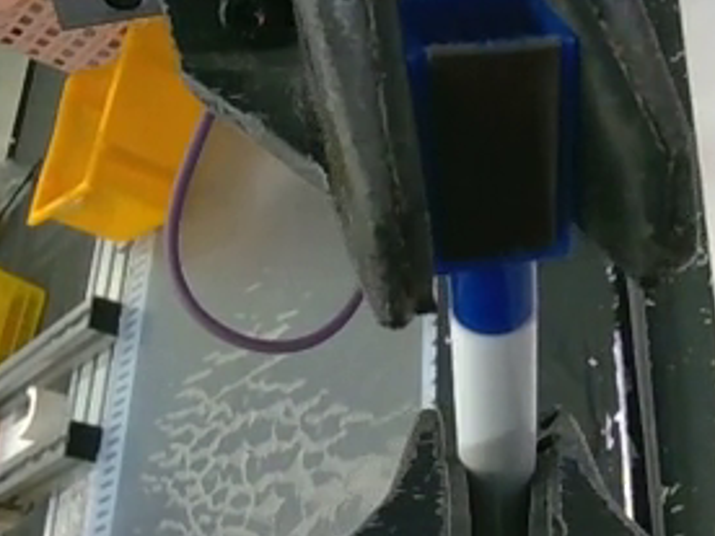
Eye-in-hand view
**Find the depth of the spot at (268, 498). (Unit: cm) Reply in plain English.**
59.6 centimetres from the camera.

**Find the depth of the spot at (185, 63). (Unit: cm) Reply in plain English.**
13.4 centimetres from the camera.

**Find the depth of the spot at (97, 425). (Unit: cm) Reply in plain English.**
81.3 centimetres from the camera.

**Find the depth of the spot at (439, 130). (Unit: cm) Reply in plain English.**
7.8 centimetres from the camera.

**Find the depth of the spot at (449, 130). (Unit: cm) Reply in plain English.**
7.8 centimetres from the camera.

